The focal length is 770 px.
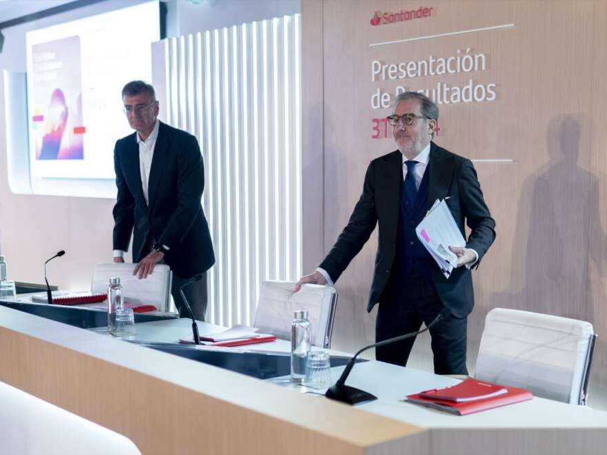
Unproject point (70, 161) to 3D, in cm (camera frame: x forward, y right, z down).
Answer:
(795, -240, -68)

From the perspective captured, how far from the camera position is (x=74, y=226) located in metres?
7.59

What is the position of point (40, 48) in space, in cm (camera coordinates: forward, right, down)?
(832, -283, -192)

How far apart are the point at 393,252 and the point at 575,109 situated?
4.23ft

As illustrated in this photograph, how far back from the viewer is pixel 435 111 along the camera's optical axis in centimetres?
336

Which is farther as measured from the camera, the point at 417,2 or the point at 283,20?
the point at 283,20

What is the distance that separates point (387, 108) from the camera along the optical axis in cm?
471

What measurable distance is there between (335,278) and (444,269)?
0.59 metres

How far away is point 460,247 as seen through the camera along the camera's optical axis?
3.15 metres

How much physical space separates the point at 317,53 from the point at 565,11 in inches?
68.6

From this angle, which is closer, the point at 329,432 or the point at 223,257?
the point at 329,432

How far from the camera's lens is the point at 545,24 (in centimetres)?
395

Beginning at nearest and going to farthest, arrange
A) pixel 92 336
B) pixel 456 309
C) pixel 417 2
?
pixel 92 336 → pixel 456 309 → pixel 417 2

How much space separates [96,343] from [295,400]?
2.51 feet

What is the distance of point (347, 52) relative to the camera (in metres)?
4.93

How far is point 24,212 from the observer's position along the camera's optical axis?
27.3 feet

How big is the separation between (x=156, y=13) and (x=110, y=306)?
4264mm

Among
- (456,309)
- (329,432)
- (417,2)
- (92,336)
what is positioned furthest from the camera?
(417,2)

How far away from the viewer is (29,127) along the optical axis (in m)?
8.71

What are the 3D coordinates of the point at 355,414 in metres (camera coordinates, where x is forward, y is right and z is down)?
(1.40, 0.09, 0.34)

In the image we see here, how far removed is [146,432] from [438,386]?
3.38 feet

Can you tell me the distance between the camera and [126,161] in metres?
4.65

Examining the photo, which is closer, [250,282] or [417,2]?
[417,2]
